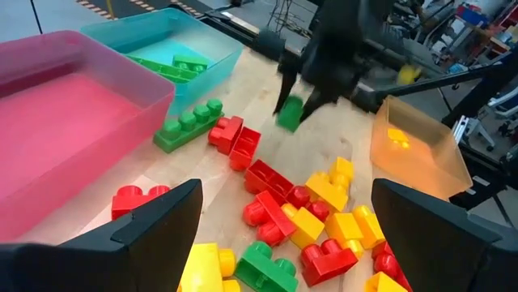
If y coordinates were measured upward from the bottom edge of the photo, which of the red block near column 263, row 214 or the small green block near column 180, row 130 would have the larger y?
a) the small green block b) the red block
a
A curtain is raised over the photo from its bottom edge. Which of the yellow block near column 366, row 218 or the small green block near column 180, row 130 gets covered first?
a) the yellow block b) the small green block
a
Between the yellow block near column 366, row 218 and the small green block near column 180, row 130, which has the larger pixel column number, counting from the image's left edge: the small green block near column 180, row 130 or the yellow block near column 366, row 218?
a) the small green block b) the yellow block
b
Is nudging the small green block near column 180, row 130 to the left in the camera frame the way to close the gap between it and the gripper?
a) yes b) no
b
Viewing the camera frame correctly, on which side of the gripper is the yellow block near column 366, row 218, right or left?
a) left b) right
b
